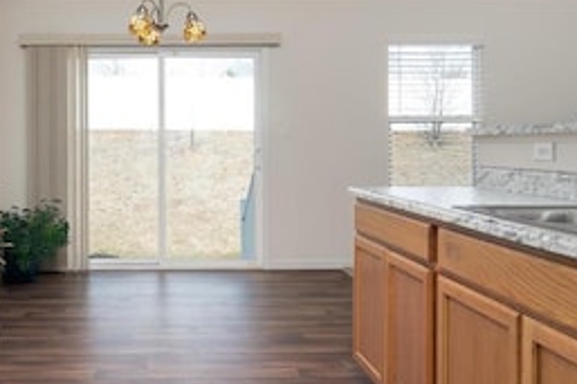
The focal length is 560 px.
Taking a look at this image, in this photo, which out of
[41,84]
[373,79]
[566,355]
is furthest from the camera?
[373,79]

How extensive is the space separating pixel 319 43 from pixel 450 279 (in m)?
3.50

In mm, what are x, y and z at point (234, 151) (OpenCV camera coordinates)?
(-527, -372, 4977)

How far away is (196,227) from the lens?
491 cm

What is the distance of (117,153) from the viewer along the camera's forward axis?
4693 millimetres

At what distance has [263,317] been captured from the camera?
3649 millimetres

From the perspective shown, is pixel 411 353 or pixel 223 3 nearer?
pixel 411 353

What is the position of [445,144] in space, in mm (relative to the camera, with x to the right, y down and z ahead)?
(1283, -448, 5415)

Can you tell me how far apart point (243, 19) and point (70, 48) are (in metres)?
1.51

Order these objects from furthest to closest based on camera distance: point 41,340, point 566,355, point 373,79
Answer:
point 373,79
point 41,340
point 566,355

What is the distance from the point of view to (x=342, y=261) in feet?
17.0

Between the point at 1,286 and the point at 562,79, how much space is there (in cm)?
513

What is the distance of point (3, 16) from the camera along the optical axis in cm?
432

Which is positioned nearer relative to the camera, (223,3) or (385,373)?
(385,373)

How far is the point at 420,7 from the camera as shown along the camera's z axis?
5.24 m

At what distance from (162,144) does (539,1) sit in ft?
11.6

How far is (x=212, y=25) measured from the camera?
472cm

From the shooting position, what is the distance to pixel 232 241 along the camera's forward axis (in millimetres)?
5008

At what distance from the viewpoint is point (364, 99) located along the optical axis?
17.0 feet

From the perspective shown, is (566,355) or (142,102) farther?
(142,102)

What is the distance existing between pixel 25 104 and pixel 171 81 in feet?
4.20

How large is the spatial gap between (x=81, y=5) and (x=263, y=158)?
2.07 meters

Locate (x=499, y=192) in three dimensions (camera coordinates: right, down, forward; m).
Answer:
(0.85, -0.02, 2.73)
